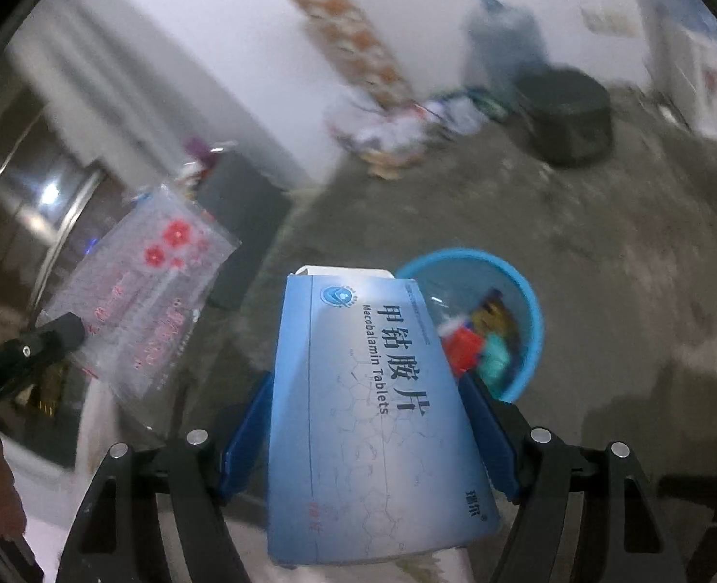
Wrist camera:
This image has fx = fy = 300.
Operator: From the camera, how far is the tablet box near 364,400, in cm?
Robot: around 10.2 centimeters
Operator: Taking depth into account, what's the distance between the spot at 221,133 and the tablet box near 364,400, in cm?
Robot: around 149.7 centimeters
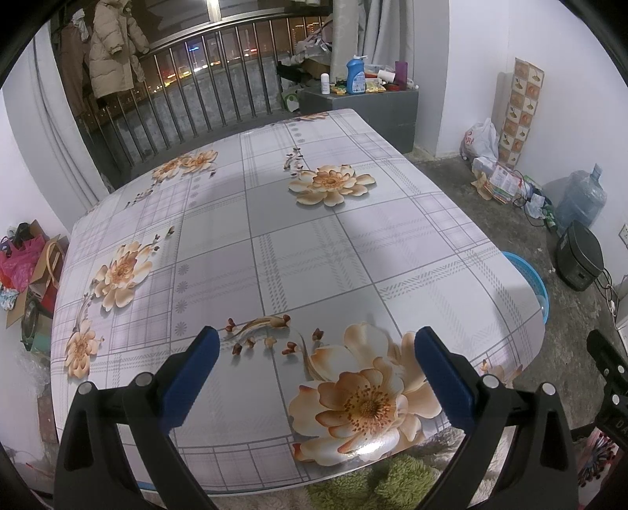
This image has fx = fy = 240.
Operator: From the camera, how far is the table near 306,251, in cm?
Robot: around 23.9 centimeters
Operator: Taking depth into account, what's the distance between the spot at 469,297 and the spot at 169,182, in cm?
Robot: around 48.8 centimeters
